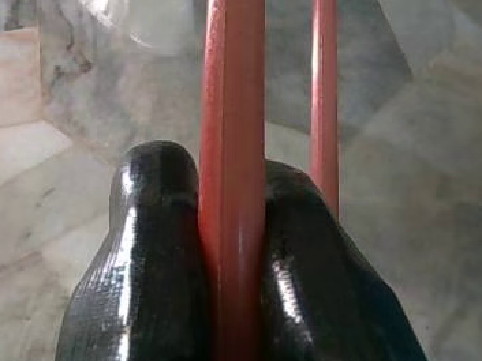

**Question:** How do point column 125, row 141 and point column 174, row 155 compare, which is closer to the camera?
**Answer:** Point column 174, row 155.

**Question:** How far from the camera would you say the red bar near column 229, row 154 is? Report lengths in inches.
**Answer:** 3 in.

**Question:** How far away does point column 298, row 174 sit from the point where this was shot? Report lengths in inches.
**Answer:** 3 in.

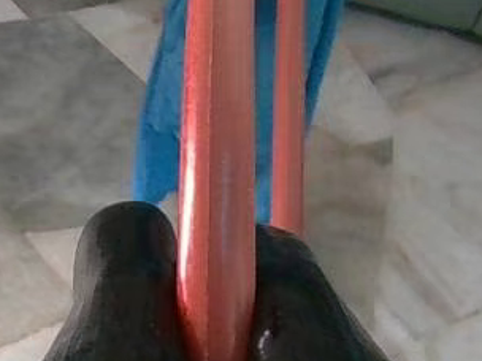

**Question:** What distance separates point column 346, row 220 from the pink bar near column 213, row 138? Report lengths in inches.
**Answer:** 35 in.

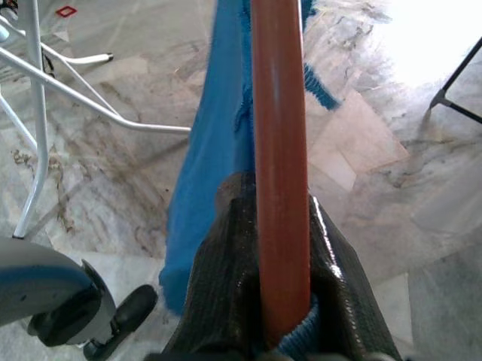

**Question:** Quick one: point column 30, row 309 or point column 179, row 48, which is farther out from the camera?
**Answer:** Point column 179, row 48.

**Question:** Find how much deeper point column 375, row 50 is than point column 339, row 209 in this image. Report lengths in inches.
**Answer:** 15 in.

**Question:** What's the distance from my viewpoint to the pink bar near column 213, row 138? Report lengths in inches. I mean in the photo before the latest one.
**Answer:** 3 in.

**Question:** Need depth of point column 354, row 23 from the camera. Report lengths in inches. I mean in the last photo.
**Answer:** 54 in.

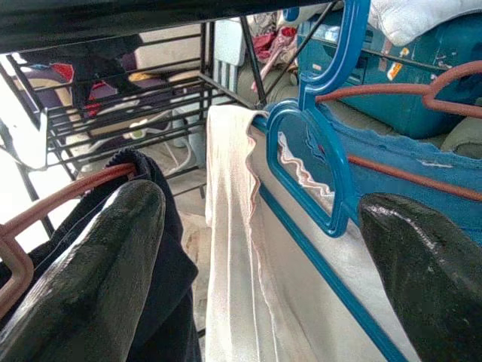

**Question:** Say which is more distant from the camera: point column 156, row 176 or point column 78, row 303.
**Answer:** Point column 156, row 176.

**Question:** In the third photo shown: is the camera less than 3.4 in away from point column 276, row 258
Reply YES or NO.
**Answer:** YES.

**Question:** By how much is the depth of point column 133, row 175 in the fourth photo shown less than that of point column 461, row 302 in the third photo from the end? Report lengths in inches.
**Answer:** 25 in.

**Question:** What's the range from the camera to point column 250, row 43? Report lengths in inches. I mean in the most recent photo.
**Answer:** 31 in.

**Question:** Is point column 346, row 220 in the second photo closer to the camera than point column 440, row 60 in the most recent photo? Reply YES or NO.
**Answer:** NO.

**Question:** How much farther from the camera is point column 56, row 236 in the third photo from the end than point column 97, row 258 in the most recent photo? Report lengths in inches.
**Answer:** 32 in.

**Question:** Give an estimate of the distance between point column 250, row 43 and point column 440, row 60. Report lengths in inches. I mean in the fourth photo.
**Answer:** 18 in.

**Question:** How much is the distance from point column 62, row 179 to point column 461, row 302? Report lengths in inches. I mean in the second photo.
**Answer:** 23 in.

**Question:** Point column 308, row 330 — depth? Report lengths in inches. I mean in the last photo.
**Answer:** 9 in.

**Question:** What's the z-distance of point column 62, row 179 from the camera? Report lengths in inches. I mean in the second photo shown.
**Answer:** 37 in.

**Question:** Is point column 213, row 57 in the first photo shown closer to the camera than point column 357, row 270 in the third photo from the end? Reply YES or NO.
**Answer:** YES.

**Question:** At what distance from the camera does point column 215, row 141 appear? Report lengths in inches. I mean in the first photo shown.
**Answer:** 3 in.

